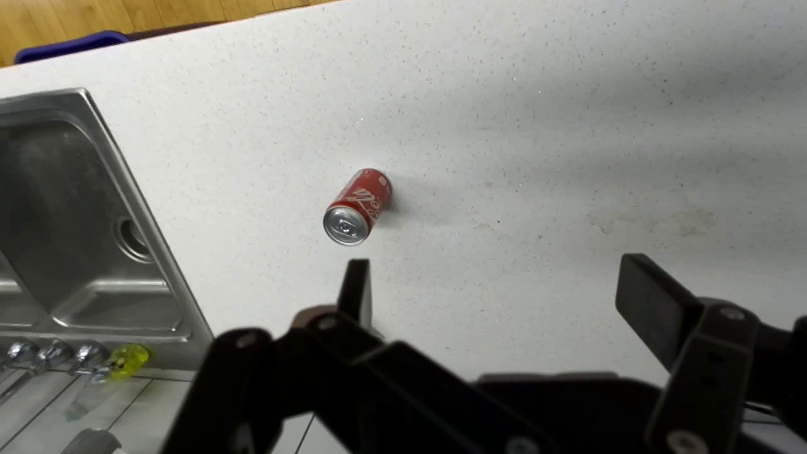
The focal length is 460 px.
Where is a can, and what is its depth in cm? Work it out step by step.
Pixel: (360, 203)
Edges: (338, 194), (377, 219)
Size in pixels = √((377 - 338)² + (219 - 194)²) = 46 px
Actual size ≈ 5.3 cm
Depth = focal length · actual size / size in pixels = 460 · 5.3 / 46 = 53.0 cm
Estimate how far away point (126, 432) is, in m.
0.851
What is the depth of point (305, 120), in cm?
58.7
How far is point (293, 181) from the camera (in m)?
0.637
